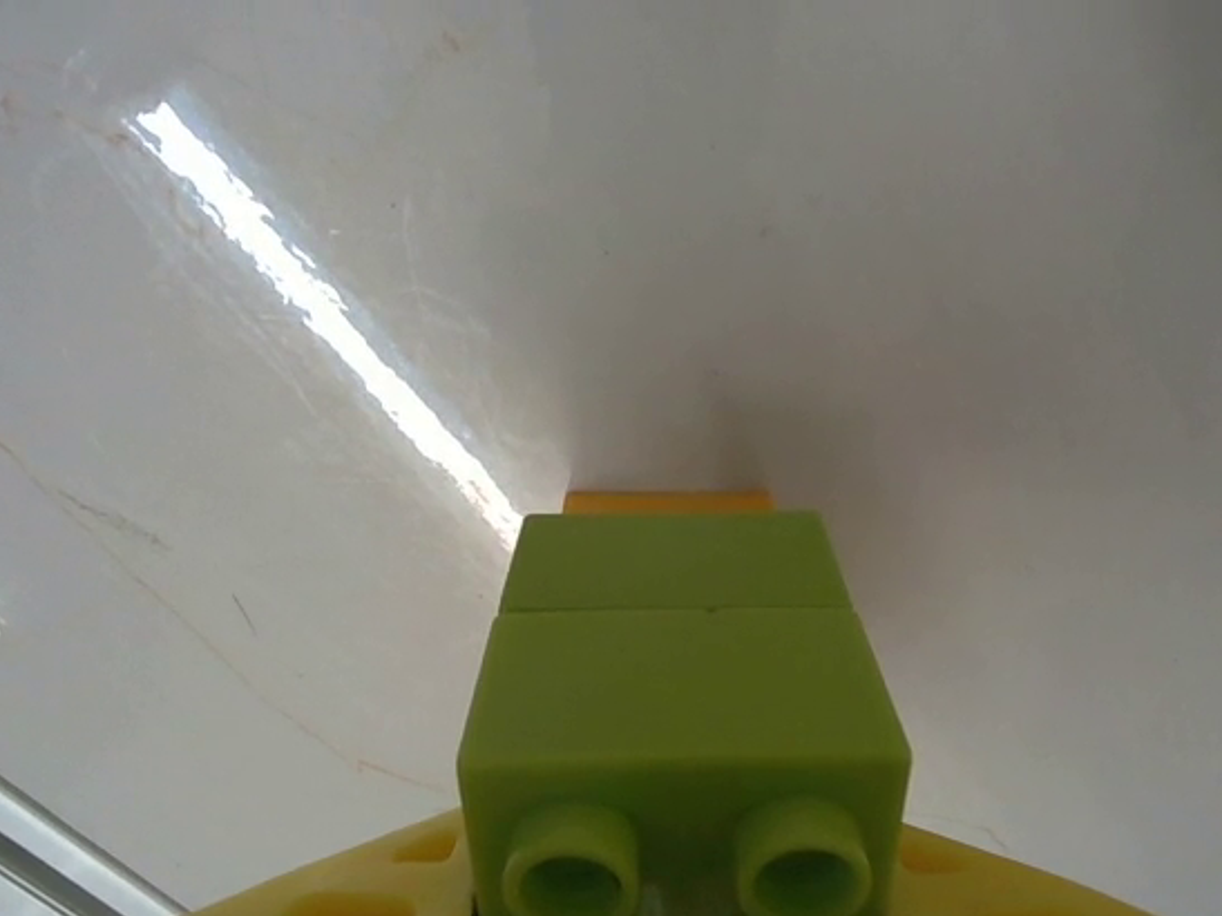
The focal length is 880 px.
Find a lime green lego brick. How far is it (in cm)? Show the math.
Position in the image: (577, 559)
Opposite edges: (512, 563), (833, 559)
Size in the image = sqrt((833 - 512)**2 + (563 - 559)**2) = 321 px
Actual size ~ 3.3 cm
Distance from the camera = focal length * actual size / size in the image = 880 * 3.3 / 321 = 9.0 cm
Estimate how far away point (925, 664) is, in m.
0.15
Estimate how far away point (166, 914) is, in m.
0.18
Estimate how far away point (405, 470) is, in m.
0.13
